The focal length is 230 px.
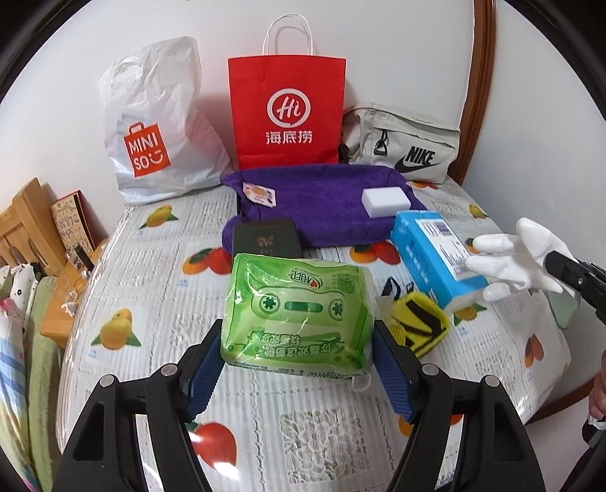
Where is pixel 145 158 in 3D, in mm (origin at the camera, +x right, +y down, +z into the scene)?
(-277, -189, 322)

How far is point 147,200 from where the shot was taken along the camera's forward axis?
1.329 ft

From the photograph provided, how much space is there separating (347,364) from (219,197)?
1.376 ft

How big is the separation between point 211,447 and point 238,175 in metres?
0.433

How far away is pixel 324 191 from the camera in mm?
446

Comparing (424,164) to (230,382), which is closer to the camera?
(230,382)

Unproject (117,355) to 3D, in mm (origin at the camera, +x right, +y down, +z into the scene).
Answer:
(-225, 115, 206)

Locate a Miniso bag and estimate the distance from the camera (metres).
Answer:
[159,129], 0.292 metres

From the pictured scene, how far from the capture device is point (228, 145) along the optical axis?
465 mm

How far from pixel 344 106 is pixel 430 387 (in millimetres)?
631

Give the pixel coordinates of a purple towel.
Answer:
(322, 204)

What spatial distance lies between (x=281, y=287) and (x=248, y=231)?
0.181 metres

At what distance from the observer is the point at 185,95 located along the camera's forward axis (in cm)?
28.0

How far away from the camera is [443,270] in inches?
9.78

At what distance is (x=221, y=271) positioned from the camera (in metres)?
0.306

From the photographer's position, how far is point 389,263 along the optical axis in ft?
1.084

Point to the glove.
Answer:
(508, 257)

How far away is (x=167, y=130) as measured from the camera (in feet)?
0.982

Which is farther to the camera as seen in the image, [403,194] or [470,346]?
[403,194]

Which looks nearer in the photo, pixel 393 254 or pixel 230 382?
pixel 230 382

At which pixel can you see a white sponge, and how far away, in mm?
(386, 201), 378 mm
